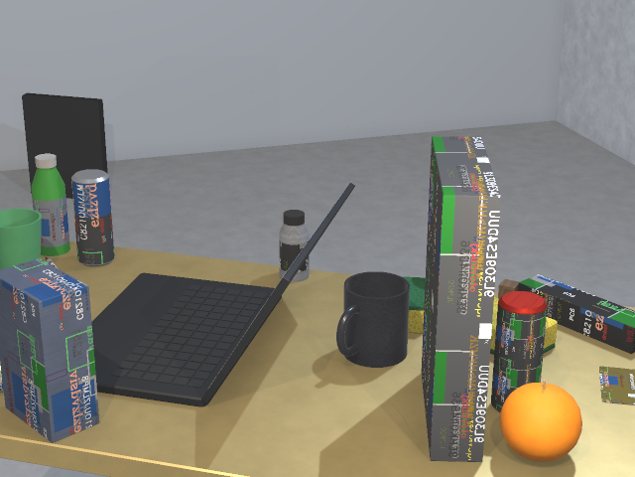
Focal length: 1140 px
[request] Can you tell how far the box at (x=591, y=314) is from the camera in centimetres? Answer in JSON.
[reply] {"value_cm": 145}
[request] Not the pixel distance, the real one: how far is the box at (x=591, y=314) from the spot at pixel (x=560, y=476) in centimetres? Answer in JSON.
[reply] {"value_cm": 33}
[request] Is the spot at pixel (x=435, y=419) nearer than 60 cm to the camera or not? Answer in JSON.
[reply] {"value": false}
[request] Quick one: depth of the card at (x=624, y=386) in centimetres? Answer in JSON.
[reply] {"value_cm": 134}
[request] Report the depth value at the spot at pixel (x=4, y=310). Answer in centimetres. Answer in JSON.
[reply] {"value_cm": 123}
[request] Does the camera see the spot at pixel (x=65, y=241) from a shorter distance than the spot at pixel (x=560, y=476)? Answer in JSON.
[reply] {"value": false}
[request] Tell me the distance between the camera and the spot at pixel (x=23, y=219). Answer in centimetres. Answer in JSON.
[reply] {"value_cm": 160}
